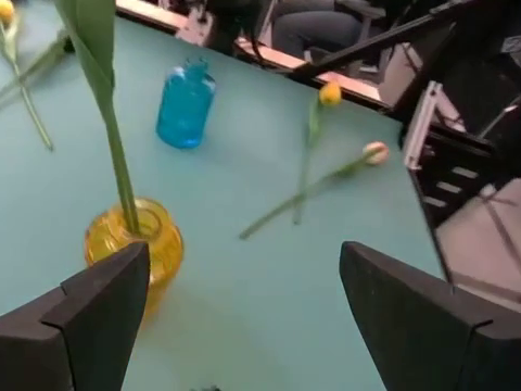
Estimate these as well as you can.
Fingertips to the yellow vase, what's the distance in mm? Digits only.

158

